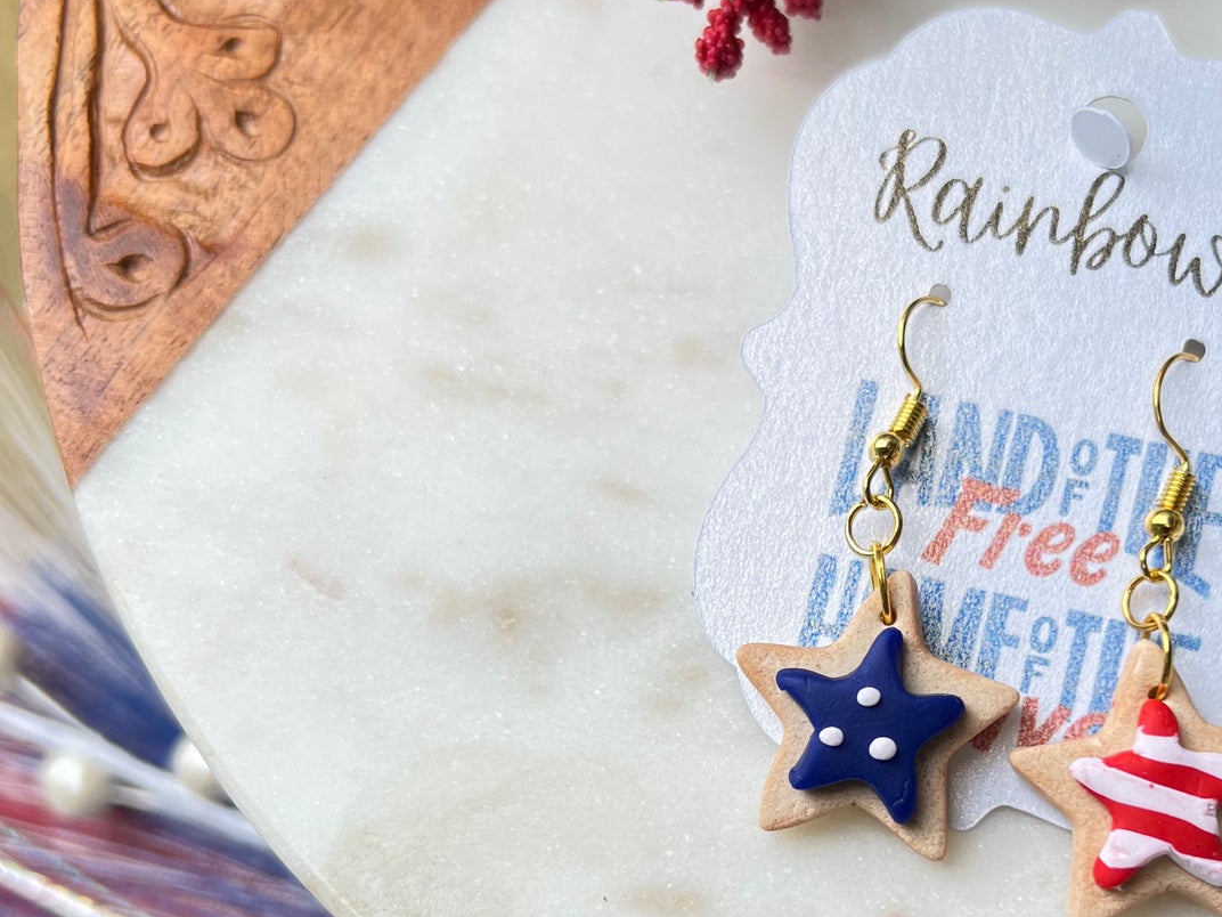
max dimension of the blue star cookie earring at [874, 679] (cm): 5
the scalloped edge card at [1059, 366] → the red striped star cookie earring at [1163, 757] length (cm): 5
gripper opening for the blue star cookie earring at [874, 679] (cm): 3
